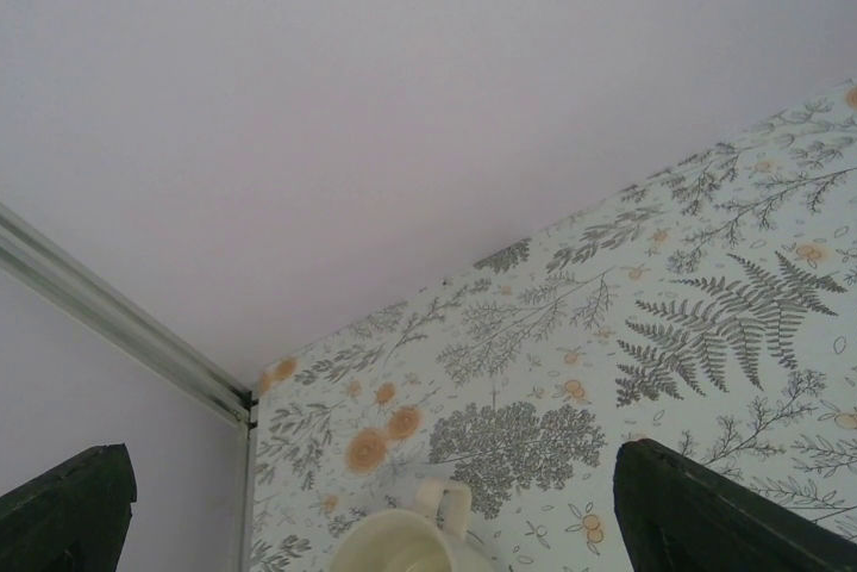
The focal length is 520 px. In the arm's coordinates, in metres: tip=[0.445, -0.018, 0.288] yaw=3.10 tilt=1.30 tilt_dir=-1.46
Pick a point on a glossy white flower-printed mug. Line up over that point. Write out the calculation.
Glossy white flower-printed mug: pixel (394, 542)
Where the gripper would land: below the picture
Gap right in the picture ≈ -0.106 m
Gap up in the picture ≈ 0.078 m
Picture right, in the arm's axes = (cos(yaw), sin(yaw)) = (cos(3.10), sin(3.10)) = (-0.999, 0.042)
Picture up, in the arm's axes = (-sin(yaw), cos(yaw)) = (-0.042, -0.999)
Move = gap right × picture right + gap up × picture up = -0.106 × (-0.999, 0.042) + 0.078 × (-0.042, -0.999) = (0.103, -0.082) m
Goal = tip + move = (0.445, -0.018) + (0.103, -0.082) = (0.548, -0.100) m
Distance to move = √(0.103² + (-0.082)²) = 0.132 m
Lined up to begin with (within 0.02 m)? 0.132 ≥ 0.02, so no
